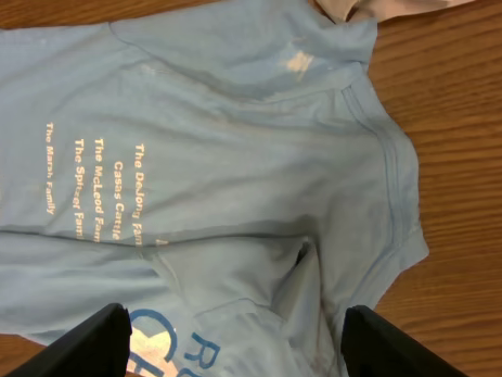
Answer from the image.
> Sideways adjustment for the blue T-shirt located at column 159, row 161, in centimetres?
6.9 cm to the left
> What is the depth gap between the gripper fingertips and the blue T-shirt, along the approach direction only, in centimetres?
approx. 22.7 cm
